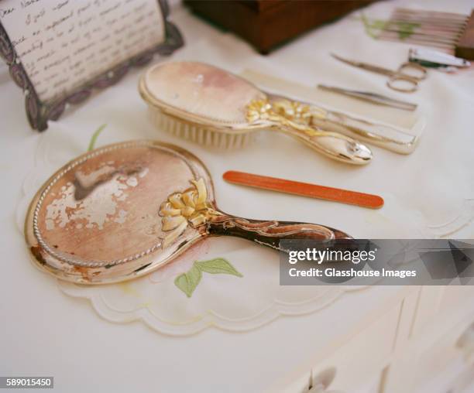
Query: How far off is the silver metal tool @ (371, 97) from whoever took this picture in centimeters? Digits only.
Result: 54.7
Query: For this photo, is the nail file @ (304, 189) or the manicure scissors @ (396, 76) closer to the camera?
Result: nail file
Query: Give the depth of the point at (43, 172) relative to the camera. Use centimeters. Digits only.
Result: 50.7
